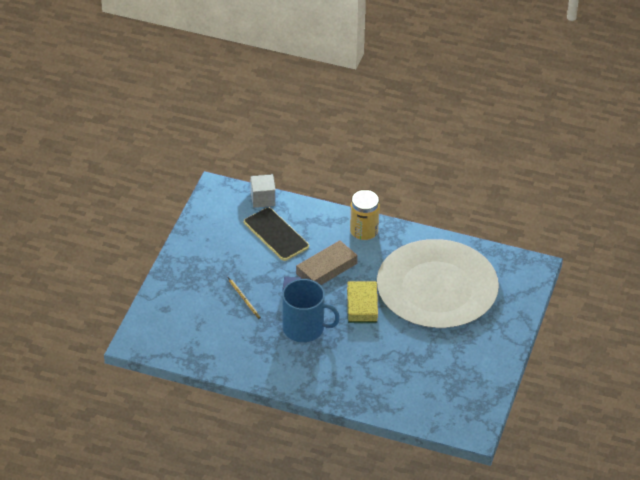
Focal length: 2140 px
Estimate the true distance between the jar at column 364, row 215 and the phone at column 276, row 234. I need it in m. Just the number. 0.21
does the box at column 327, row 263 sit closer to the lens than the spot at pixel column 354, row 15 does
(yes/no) yes
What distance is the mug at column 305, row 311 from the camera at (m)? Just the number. 4.50
